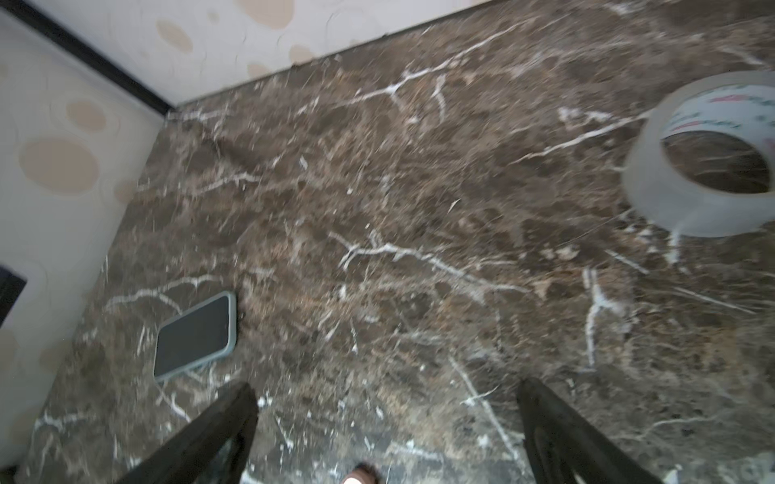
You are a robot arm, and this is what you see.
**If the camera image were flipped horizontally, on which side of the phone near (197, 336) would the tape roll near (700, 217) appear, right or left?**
Left

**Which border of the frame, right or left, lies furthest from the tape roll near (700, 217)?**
Left

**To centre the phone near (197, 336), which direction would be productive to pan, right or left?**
Left

